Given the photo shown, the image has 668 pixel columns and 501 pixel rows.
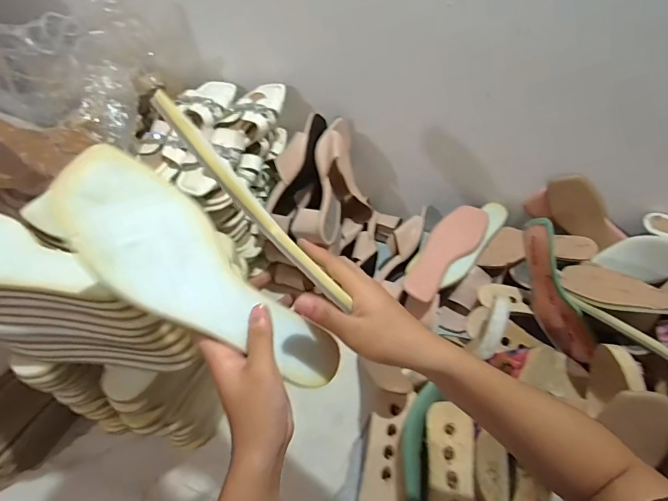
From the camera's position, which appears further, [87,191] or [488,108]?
[488,108]

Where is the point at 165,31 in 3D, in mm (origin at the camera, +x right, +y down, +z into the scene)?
(-298, -393, 778)

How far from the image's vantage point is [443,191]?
0.823 metres

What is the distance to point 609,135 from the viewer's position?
0.608 m

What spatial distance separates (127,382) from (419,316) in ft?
1.445

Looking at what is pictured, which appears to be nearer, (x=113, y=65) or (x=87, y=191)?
(x=87, y=191)

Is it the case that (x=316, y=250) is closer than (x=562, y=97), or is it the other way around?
(x=316, y=250)

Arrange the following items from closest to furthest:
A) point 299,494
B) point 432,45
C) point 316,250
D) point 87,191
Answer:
point 87,191 → point 316,250 → point 299,494 → point 432,45

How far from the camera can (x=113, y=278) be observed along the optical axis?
305mm

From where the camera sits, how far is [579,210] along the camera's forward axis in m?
0.709

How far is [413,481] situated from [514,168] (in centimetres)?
53.9

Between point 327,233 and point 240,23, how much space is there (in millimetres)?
404

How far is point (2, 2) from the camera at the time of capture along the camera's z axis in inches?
33.82

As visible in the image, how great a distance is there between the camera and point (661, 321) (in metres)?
0.556

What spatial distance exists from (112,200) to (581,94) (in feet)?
2.011

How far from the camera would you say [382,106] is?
0.752 m

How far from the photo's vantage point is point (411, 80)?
70.4 centimetres

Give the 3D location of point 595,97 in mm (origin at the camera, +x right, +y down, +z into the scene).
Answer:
(382, -223, 575)

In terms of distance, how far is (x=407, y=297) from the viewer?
70.6 cm

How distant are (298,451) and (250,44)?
689 mm

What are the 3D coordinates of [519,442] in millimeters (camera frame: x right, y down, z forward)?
(154, 160, 333)

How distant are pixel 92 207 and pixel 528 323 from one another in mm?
636

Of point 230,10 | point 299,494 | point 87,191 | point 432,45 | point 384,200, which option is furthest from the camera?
point 384,200
